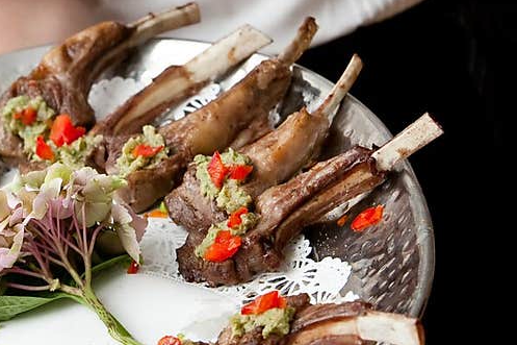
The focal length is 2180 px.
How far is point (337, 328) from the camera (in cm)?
100.0
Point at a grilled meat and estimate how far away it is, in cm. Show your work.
Location: (294, 210)
Edge pixels: (185, 275), (437, 125)
Apparent size = √((437 − 185)² + (275 − 125)²) = 293 px
True size ≈ 14.6 cm
Depth = focal length × true size ÷ apparent size = 2180 × 14.6 ÷ 293 = 108.6 cm
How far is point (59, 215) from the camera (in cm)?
107.5
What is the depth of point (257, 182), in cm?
111.0
